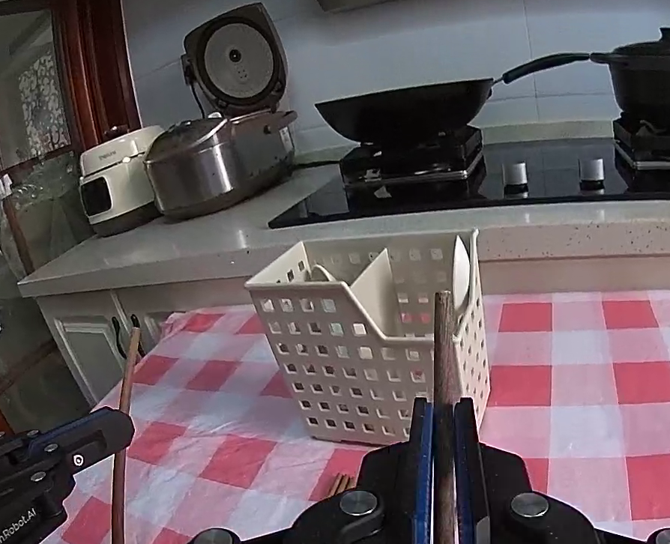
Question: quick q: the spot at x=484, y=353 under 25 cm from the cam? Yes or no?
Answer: no

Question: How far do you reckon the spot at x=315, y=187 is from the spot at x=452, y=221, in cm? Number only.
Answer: 43.1

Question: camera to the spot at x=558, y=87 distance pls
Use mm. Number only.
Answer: 878

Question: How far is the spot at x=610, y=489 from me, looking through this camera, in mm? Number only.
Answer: 237

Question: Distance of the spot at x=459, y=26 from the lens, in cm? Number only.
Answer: 90.6

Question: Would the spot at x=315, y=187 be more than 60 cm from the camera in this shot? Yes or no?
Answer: yes

